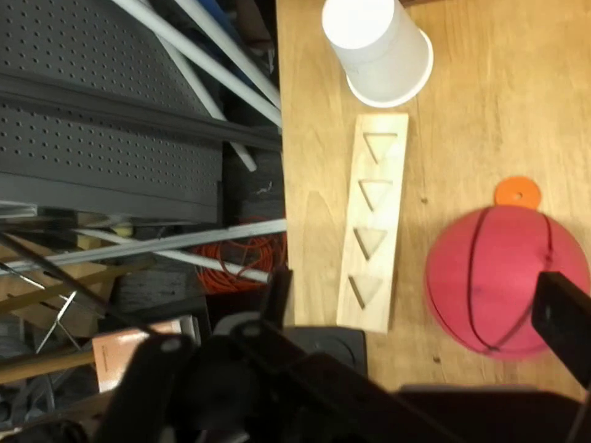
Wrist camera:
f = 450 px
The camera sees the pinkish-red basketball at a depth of 0.365 m.
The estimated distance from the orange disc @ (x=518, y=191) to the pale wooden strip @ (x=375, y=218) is 0.130 m.
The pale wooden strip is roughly 0.053 m across.
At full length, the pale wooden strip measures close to 0.210 m.
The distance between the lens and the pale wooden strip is 0.439 m.
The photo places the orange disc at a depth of 0.397 m.
